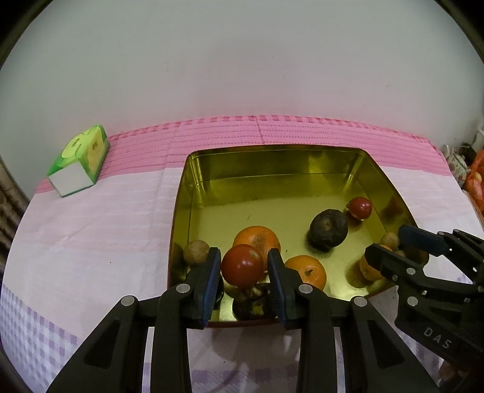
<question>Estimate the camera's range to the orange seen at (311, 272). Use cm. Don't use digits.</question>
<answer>thirteen centimetres</answer>
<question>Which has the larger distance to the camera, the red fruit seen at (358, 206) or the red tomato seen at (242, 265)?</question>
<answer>the red fruit</answer>
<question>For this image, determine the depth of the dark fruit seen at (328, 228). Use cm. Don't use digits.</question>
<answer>sixteen centimetres</answer>
